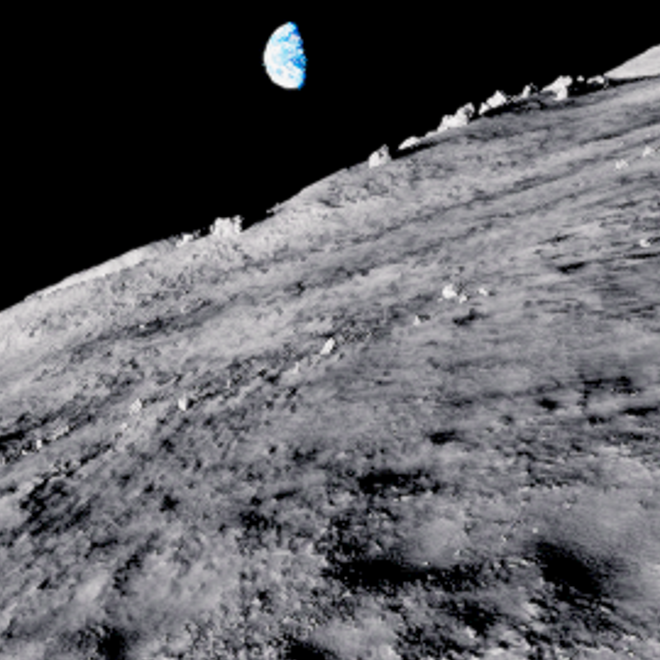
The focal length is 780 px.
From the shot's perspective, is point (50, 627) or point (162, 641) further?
point (50, 627)

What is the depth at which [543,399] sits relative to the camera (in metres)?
9.64

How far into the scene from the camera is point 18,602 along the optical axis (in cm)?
988

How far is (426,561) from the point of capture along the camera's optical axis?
22.5 feet

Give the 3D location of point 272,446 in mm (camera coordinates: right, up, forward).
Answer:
(-926, -1635, 12478)

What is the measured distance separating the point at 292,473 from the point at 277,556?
2.55m

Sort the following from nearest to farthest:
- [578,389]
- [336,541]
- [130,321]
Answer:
[336,541], [578,389], [130,321]

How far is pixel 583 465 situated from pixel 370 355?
926 cm

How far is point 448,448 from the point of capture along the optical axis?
9279mm

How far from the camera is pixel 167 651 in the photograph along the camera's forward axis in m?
7.07

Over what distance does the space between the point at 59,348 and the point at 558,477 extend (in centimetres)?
6549

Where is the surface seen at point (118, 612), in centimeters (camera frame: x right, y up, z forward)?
(-213, -267, 833)

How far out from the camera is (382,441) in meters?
10.5

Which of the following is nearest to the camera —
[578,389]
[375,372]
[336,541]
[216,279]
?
[336,541]

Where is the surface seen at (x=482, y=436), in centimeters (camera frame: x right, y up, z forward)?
(163, -106, 923)

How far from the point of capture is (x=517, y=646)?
210 inches

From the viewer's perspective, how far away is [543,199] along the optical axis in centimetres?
3603

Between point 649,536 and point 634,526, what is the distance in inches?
7.8

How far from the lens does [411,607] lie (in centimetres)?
625

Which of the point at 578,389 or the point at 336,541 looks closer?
the point at 336,541

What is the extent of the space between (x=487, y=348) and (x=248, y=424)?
4.54 metres

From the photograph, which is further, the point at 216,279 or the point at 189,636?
the point at 216,279

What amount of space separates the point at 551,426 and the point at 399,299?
14.9 metres
